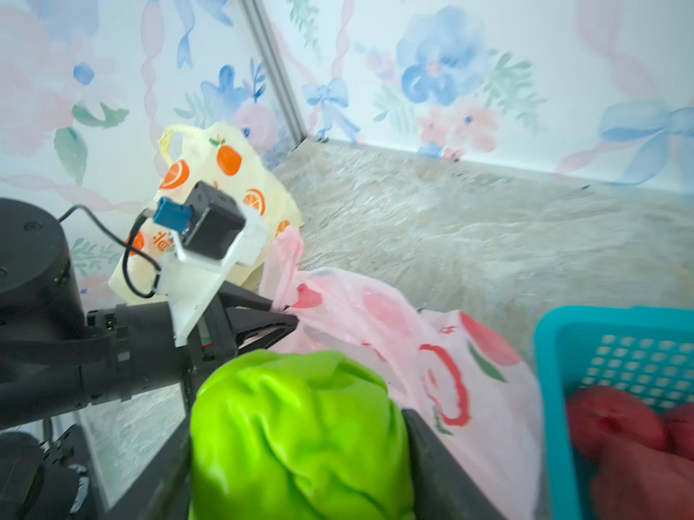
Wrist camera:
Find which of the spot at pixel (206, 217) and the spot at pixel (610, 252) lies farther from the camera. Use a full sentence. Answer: Of the spot at pixel (206, 217) and the spot at pixel (610, 252), the one sitting further away is the spot at pixel (610, 252).
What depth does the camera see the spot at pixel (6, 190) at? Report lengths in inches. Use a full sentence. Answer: The spot at pixel (6, 190) lies at roughly 16.6 in from the camera.
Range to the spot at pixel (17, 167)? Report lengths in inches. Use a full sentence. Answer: The spot at pixel (17, 167) lies at roughly 16.6 in from the camera.
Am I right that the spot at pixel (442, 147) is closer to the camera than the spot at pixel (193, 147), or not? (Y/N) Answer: N
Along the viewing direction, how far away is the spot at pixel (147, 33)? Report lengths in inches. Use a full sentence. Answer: From the viewpoint of this photo, the spot at pixel (147, 33) is 19.5 in away.
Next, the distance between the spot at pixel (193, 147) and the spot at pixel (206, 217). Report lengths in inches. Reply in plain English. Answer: Straight-line distance, the spot at pixel (193, 147) to the spot at pixel (206, 217): 11.5 in.
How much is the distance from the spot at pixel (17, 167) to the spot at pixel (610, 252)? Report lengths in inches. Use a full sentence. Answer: The spot at pixel (17, 167) and the spot at pixel (610, 252) are 34.5 in apart.
